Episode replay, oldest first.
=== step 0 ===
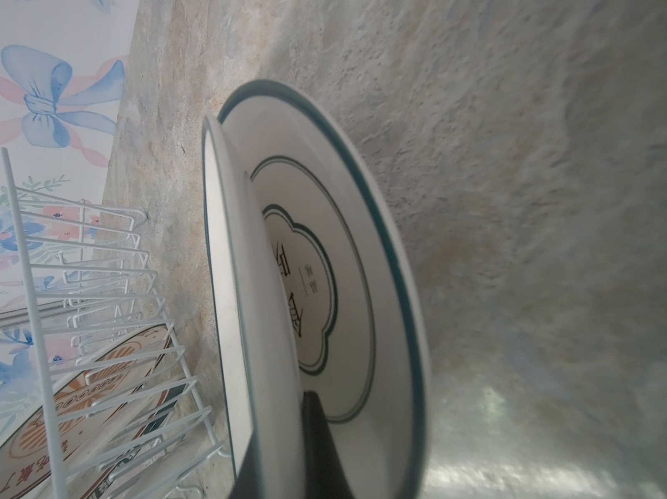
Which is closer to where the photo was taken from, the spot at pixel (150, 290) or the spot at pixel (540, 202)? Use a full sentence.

Looking at the spot at pixel (150, 290) and the spot at pixel (540, 202), the camera sits closer to the spot at pixel (540, 202).

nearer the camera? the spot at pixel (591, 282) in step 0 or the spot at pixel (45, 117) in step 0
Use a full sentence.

Of the spot at pixel (591, 282) in step 0 and the spot at pixel (45, 117) in step 0, the one in front from the camera's view is the spot at pixel (591, 282) in step 0.

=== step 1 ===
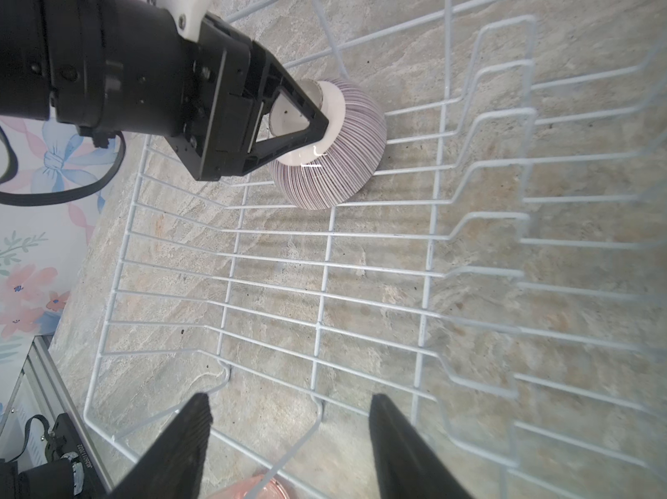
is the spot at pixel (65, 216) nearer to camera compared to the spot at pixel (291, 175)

No

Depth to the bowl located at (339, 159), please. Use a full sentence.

The camera is separated from the bowl located at (339, 159) by 220 mm.

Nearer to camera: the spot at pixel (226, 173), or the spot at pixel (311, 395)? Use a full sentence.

Of the spot at pixel (226, 173) and the spot at pixel (311, 395), the shallower in depth is the spot at pixel (226, 173).

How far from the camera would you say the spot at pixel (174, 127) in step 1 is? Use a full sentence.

The depth of the spot at pixel (174, 127) in step 1 is 139 mm.

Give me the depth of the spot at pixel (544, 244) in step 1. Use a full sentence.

The spot at pixel (544, 244) in step 1 is at a depth of 215 mm.

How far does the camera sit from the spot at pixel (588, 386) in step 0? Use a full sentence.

The distance between the lens and the spot at pixel (588, 386) in step 0 is 93 mm.

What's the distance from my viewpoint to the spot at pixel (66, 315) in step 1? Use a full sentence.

The photo places the spot at pixel (66, 315) in step 1 at a depth of 452 mm.

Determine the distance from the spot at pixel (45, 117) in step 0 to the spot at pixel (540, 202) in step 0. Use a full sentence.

Measured point to point, the spot at pixel (45, 117) in step 0 and the spot at pixel (540, 202) in step 0 are 516 mm apart.

